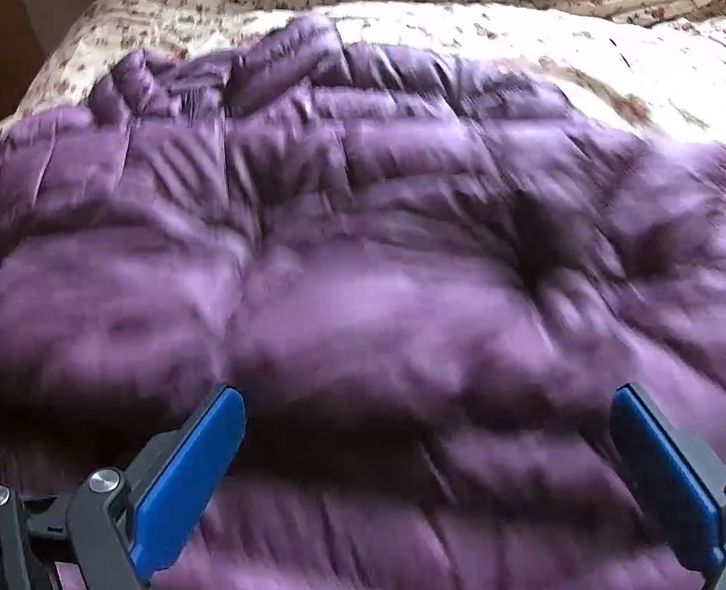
Prompt: What's the depth of point (319, 408) in this frame? A rough figure will do.
Response: 117 millimeters

Prompt: Depth to point (442, 414), please. A rough figure will do.
Response: 112 millimeters

Prompt: Estimate the distance between the camera and point (53, 404). A rough figure will do.
Response: 124 millimeters

Prompt: Point (406, 509) or point (316, 183): which one is nearer the camera?
Response: Point (406, 509)

Prompt: Camera distance of point (725, 338)? A rough figure will do.
Response: 106 millimeters

